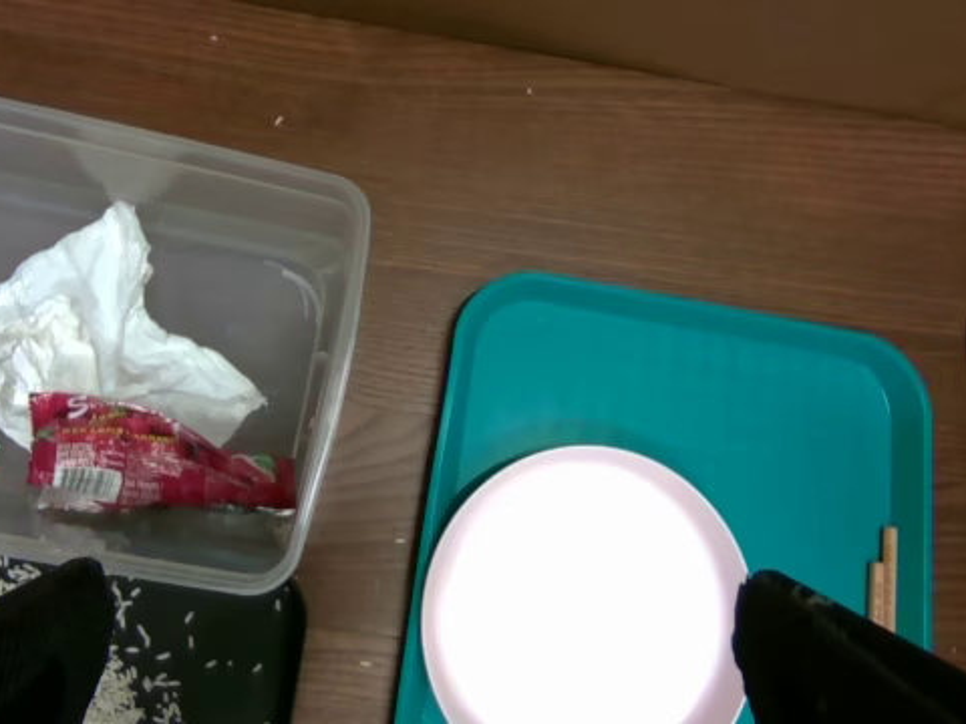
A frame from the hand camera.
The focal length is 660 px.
The red-and-white wrapper at (117, 459) lies ahead of the gripper tips, along the gripper axis, by 0.20 m.
Straight-line range from the fingertips to the white plate at (588, 566): 0.30 m.
Relative to my fingers, the red-and-white wrapper at (117, 459) is on my left.
